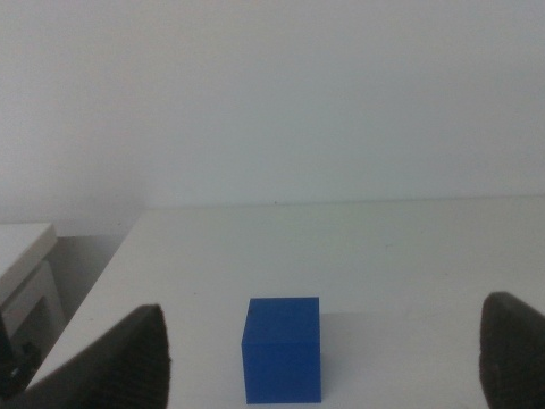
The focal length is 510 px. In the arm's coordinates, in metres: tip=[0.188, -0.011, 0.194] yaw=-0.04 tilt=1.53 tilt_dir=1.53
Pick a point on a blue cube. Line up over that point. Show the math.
Blue cube: pixel (284, 349)
Where the gripper would land: below the picture
Error right in the picture ≈ -0.022 m
Error up in the picture ≈ 0.161 m
Picture right, in the arm's axes = (cos(yaw), sin(yaw)) = (cos(-0.04), sin(-0.04)) = (0.999, -0.040)
Picture up, in the arm's axes = (-sin(yaw), cos(yaw)) = (0.040, 0.999)
Move = error right × picture right + error up × picture up = -0.022 × (0.999, -0.040) + 0.161 × (0.040, 0.999) = (-0.016, 0.162) m
New position = tip + move = (0.188, -0.011) + (-0.016, 0.162) = (0.172, 0.151) m
Distance to move = √((-0.016)² + 0.162²) = 0.163 m
Lined up already (within 0.02 m)? 0.163 ≥ 0.02, so no
